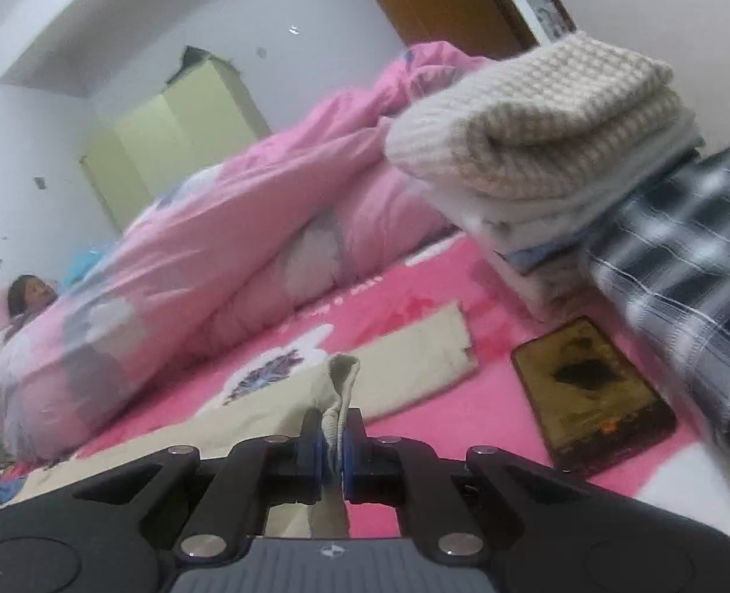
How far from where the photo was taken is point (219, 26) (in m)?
2.148

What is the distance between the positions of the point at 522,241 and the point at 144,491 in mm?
177

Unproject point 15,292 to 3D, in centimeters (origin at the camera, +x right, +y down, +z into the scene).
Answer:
(-66.7, -1.4, 64.8)

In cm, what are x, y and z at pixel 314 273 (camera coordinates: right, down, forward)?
(-4.8, -2.2, 41.9)

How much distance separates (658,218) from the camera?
159mm

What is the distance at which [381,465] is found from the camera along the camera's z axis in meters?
0.093

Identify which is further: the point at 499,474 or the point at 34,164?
the point at 34,164

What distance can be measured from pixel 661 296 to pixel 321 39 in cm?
258.5

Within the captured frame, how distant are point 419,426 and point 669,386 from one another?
0.122 meters

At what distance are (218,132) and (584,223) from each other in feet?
7.249

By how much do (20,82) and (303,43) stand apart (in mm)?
1816

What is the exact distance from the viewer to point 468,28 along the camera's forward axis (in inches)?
82.21

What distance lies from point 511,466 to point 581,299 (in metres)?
0.174

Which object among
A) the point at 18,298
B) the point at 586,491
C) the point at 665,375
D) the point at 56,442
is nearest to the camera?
the point at 586,491

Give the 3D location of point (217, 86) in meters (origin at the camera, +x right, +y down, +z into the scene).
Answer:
(-0.743, -1.094, 2.002)

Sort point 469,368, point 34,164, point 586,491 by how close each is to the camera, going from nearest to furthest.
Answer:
1. point 586,491
2. point 469,368
3. point 34,164

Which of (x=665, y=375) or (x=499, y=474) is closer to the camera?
(x=499, y=474)

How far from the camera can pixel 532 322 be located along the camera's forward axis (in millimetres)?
240

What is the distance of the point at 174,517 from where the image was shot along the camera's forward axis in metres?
0.069

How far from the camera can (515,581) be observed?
4.7 centimetres

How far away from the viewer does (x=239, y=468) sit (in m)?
0.080

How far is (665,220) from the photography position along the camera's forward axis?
0.155m

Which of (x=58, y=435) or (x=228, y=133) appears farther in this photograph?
(x=228, y=133)
